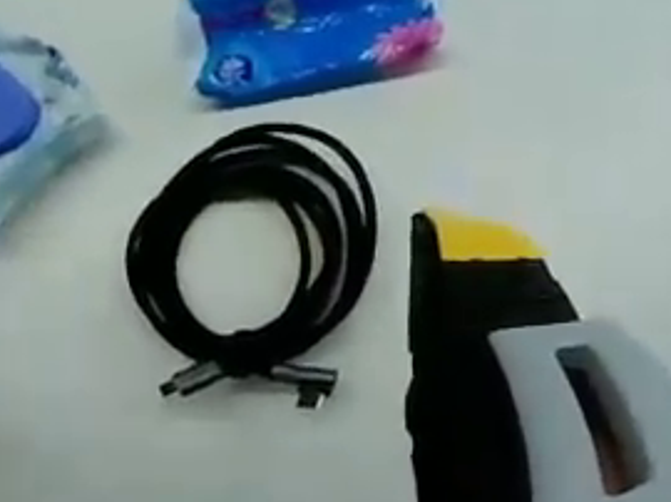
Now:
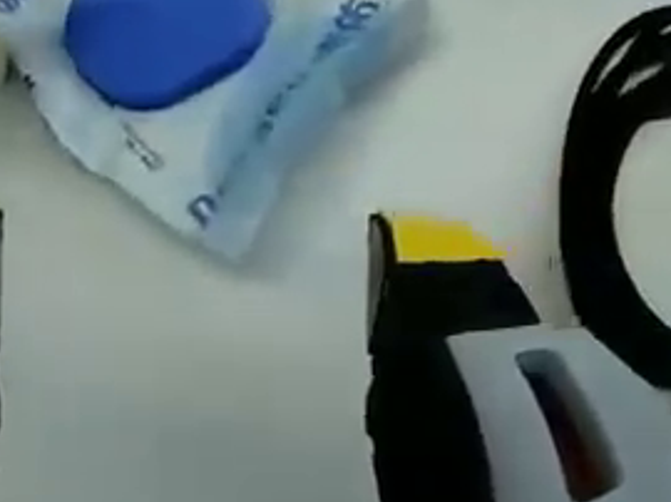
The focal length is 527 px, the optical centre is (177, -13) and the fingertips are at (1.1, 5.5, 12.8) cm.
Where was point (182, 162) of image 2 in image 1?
out of view
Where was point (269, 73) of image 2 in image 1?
[26, 151]
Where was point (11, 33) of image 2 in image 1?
out of view
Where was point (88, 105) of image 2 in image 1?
out of view
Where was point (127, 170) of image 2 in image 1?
out of view
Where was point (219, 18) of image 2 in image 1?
[13, 118]
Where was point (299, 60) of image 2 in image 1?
[39, 146]
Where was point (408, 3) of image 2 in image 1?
[91, 120]
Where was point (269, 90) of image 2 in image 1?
[22, 160]
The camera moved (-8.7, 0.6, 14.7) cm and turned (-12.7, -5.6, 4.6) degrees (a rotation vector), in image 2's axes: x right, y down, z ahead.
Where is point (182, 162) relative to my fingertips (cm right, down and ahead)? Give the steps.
Match in image 1: out of view, so can't triangulate
Depth ≈ 17.4 cm
Right of the camera ≈ 0.2 cm
Down from the camera ≈ 6.0 cm
Offset = (right, down, depth) - fingertips = (0.2, 6.0, 17.4) - (1.1, 5.5, 12.8) = (-0.9, 0.5, 4.6) cm
Between the fingers? no
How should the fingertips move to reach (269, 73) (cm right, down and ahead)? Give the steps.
Match in image 1: (26, 151)
Lens distortion: too large to triangulate
Depth ≈ 17.9 cm
Right of the camera = (x - centre x) × depth / focal length = (269 - 177) × 17.9 / 527 = 3.1 cm
Down from the camera = (y - centre y) × depth / focal length = (73 - (-13)) × 17.9 / 527 = 2.9 cm
Offset = (right, down, depth) - fingertips = (3.1, 2.9, 17.9) - (1.1, 5.5, 12.8) = (2.0, -2.6, 5.1) cm
Between the fingers? no
